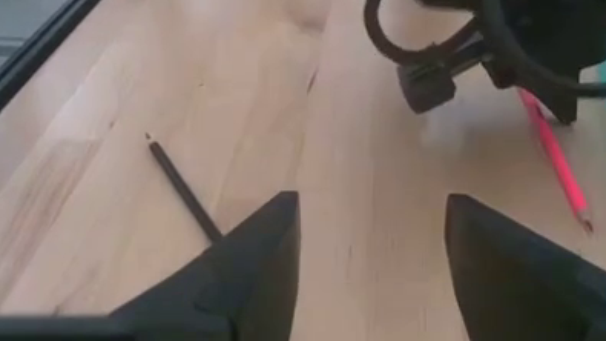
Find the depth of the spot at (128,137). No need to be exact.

about 14 inches

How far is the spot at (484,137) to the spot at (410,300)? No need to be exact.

about 6 inches

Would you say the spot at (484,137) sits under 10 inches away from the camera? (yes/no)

no

